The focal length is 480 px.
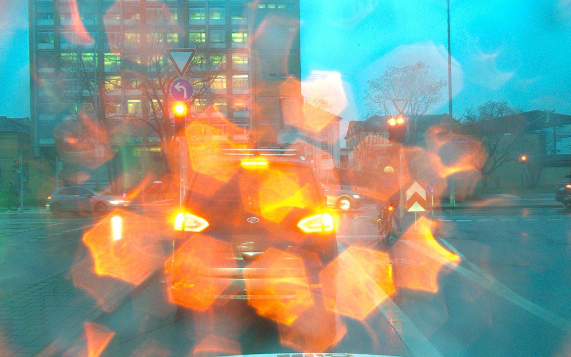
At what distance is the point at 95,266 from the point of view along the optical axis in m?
7.43

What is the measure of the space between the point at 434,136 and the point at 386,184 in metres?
1.68

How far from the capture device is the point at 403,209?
1248cm

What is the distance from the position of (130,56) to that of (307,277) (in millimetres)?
9358

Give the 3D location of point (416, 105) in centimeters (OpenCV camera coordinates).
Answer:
(407, -215, 1546)

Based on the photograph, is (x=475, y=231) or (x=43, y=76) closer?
(x=475, y=231)

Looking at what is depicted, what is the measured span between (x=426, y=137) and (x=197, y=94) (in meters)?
7.42

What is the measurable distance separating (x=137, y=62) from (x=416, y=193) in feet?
25.7

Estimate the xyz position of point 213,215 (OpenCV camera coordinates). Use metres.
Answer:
(-0.75, 0.37, 4.68)

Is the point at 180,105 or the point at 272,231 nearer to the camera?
the point at 272,231

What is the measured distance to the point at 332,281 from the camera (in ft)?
15.4

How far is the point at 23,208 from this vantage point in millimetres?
29706

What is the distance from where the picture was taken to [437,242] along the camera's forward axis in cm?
1222

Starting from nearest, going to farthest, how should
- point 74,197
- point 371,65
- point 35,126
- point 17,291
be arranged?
1. point 17,291
2. point 371,65
3. point 74,197
4. point 35,126

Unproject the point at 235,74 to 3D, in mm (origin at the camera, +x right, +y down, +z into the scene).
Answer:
(-1437, -2539, 12676)

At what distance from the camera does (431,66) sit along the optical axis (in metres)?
15.1

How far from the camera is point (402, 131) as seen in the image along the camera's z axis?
493 inches

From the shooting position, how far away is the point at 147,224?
12346 mm

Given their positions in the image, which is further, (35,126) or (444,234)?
(35,126)

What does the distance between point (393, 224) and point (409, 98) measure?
484 centimetres

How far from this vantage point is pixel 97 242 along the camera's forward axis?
11.8 m

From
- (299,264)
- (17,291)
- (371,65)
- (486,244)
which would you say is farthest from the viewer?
(371,65)

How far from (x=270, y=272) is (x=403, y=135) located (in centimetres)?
869
